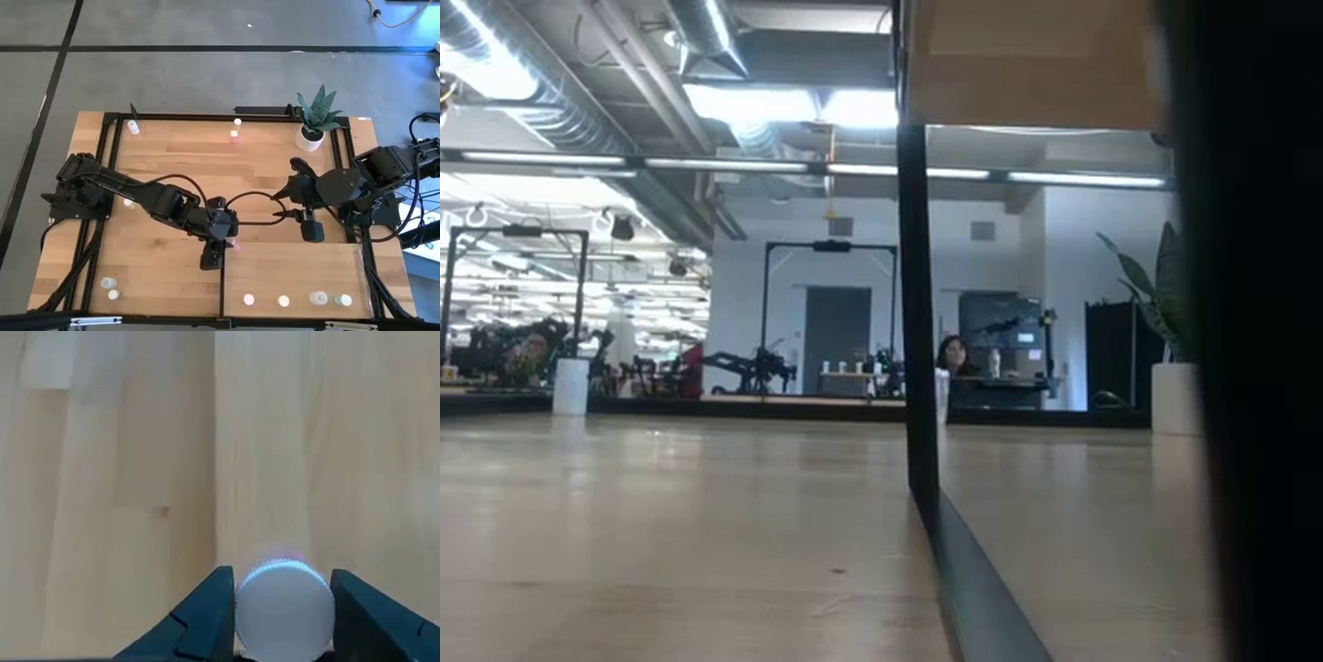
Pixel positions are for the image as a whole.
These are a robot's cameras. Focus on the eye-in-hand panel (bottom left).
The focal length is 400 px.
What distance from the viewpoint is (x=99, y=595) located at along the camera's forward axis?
321 millimetres

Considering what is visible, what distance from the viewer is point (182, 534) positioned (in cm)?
34.3

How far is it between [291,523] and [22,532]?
9.49 inches

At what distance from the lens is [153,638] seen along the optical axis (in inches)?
2.62

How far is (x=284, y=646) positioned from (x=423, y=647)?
0.04 metres

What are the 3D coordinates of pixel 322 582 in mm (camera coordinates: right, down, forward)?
(26, 22, 98)

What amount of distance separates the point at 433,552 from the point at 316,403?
0.10m

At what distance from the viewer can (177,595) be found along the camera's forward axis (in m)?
0.32

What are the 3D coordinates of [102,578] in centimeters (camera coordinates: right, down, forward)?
(-9.5, 6.7, 32.6)

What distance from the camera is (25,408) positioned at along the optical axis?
1.236ft

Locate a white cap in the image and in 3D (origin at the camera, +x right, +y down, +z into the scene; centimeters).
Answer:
(283, 612), at (1.6, 3.0, 9.9)

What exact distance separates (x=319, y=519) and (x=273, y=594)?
11.0 centimetres

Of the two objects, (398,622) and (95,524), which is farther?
(95,524)

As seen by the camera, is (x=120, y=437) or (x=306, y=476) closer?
(x=306, y=476)

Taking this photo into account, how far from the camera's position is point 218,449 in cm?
21.1

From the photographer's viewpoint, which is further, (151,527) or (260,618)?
(151,527)

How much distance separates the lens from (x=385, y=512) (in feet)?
0.67

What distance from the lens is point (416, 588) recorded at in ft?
0.63
